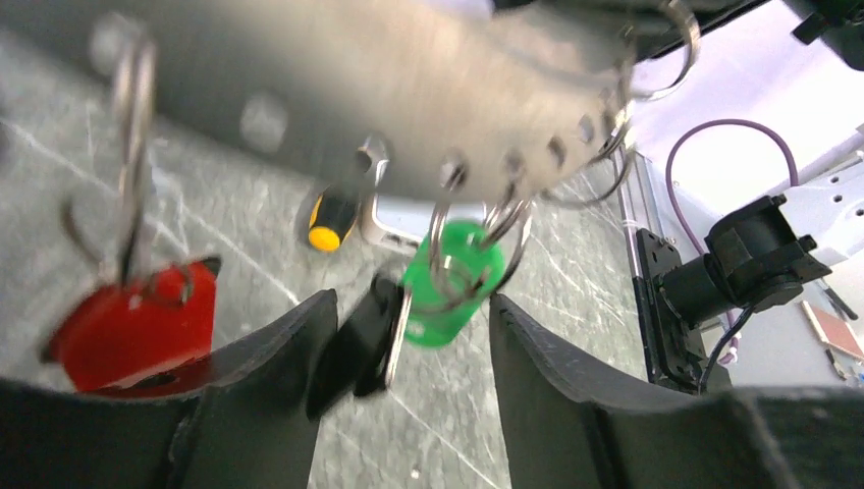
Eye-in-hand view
lateral gap to the red key @ (109, 323) - 0.047 m to the left
